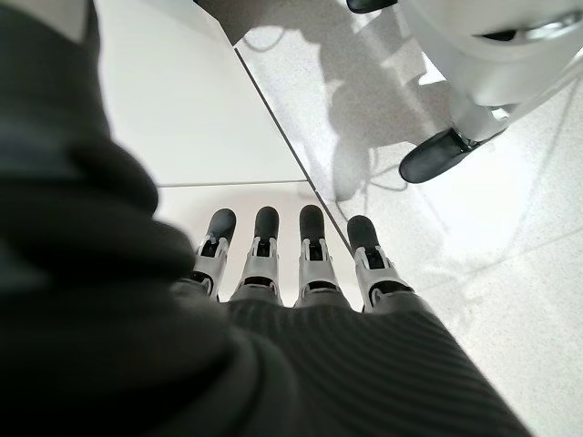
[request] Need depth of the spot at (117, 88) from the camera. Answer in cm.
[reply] Roughly 24.6 centimetres from the viewpoint.
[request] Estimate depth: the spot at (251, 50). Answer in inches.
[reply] 24.1 inches or so.
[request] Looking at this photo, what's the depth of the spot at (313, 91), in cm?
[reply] About 56.1 centimetres from the camera.
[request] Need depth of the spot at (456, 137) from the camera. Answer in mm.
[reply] It's about 428 millimetres away.
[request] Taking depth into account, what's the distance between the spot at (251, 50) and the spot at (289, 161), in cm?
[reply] Around 32.2 centimetres.
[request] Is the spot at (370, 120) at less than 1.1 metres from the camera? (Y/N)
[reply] Y
